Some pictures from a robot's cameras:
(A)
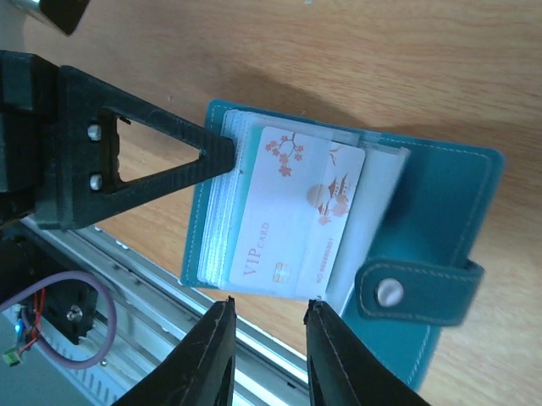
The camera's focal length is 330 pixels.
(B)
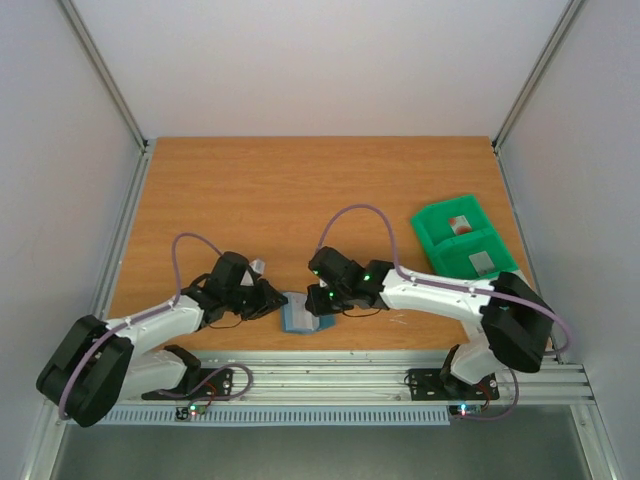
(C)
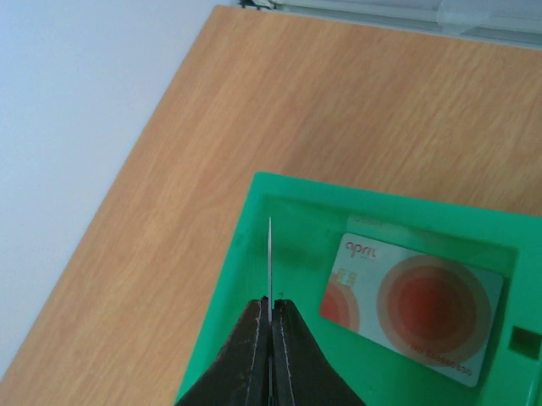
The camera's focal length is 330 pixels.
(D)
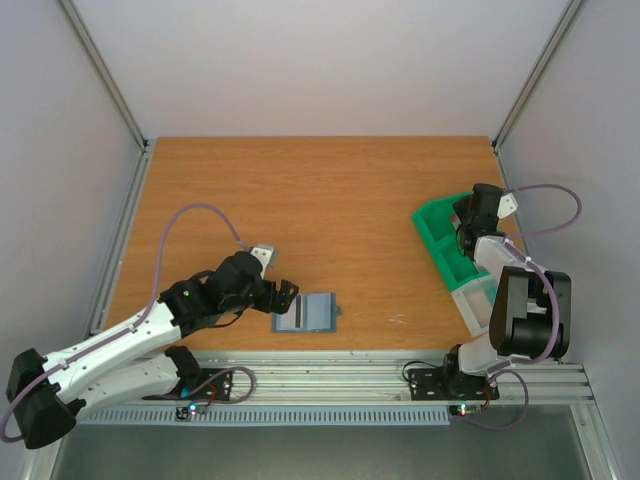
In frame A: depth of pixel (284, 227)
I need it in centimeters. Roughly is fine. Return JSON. {"value_cm": 18}
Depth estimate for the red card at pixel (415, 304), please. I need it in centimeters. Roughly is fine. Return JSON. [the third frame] {"value_cm": 17}
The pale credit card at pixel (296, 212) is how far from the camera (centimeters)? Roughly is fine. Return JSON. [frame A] {"value_cm": 18}
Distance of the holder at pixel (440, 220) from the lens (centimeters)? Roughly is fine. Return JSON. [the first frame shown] {"value_cm": 13}
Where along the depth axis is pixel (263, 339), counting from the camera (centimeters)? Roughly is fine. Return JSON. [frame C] {"value_cm": 7}
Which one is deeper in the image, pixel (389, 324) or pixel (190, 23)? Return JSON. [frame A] {"value": "pixel (190, 23)"}
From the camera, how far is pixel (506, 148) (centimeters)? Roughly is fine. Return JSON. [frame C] {"value_cm": 17}
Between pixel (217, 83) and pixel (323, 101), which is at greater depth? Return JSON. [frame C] {"value": "pixel (217, 83)"}
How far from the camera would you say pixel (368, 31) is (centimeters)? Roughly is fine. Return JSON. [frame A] {"value_cm": 17}
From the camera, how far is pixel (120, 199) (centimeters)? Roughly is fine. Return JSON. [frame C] {"value_cm": 39}
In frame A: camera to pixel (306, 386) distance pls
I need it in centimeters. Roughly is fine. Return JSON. {"value_cm": 22}
